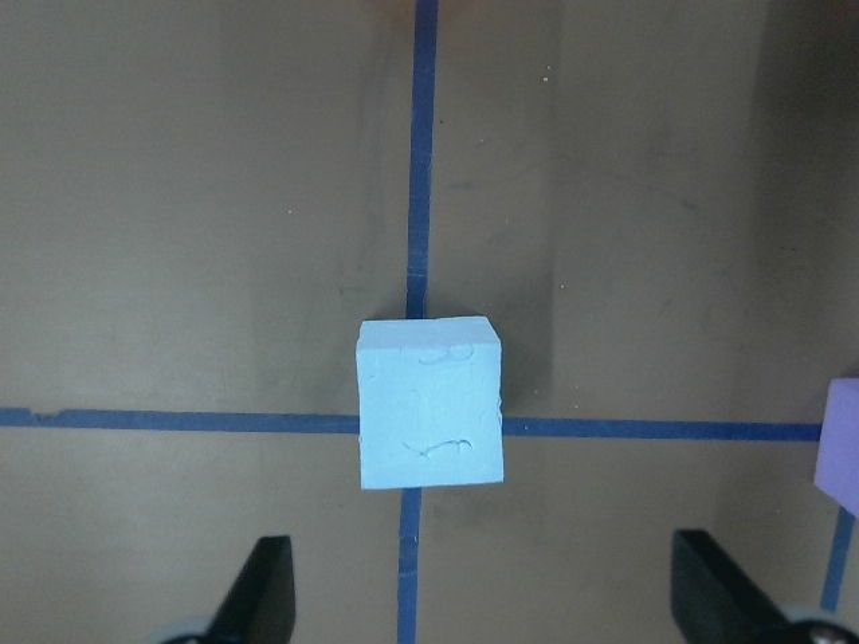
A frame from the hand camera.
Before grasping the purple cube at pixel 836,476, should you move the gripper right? yep
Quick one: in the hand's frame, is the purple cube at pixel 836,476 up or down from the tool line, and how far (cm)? You'd move 3.7 centimeters down.
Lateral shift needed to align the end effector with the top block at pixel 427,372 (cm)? Just about 1.4 centimeters to the left.
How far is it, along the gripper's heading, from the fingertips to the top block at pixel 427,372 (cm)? About 9.4 centimeters along the axis.
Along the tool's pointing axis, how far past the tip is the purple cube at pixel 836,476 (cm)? 15.0 centimeters.
